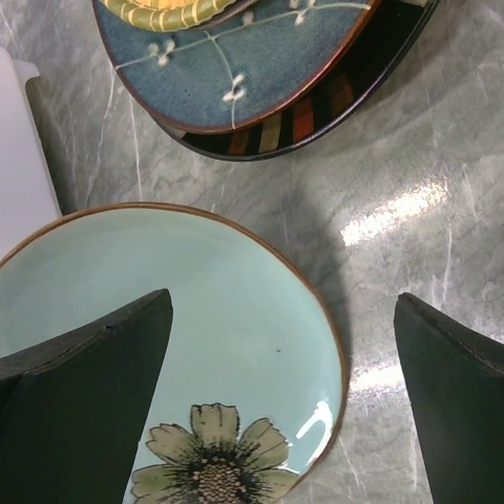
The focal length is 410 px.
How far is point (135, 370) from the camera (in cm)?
11.7
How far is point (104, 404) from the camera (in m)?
0.098
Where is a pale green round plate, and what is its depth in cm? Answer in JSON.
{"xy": [246, 412], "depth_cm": 24.0}
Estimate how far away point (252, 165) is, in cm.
24.5
